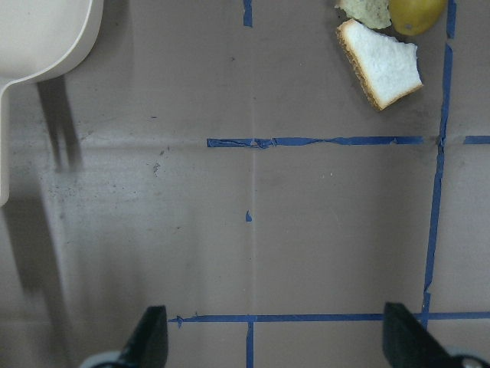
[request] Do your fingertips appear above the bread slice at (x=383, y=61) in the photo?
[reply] No.
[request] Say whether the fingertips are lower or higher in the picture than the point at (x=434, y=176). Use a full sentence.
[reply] The fingertips are lower in the picture.
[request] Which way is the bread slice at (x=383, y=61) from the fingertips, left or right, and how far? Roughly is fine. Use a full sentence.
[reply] To line the gripper up with the bread slice at (x=383, y=61), it needs to move 14 cm to the right.
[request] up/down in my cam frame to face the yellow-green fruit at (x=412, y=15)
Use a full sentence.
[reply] To face the yellow-green fruit at (x=412, y=15) head-on, the arm should shift in its camera frame up.
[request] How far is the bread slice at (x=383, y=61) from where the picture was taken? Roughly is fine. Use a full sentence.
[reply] Seen from the camera, the bread slice at (x=383, y=61) lies at a depth of 41 cm.
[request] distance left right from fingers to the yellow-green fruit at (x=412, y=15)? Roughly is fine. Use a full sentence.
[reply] The lateral offset of the yellow-green fruit at (x=412, y=15) from the gripper fingertips is 16 cm to the right.
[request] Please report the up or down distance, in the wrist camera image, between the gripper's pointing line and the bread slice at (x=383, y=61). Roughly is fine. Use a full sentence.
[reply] Looking through the wrist camera, the vertical separation between the gripper's forward line and the bread slice at (x=383, y=61) is 17 cm up.
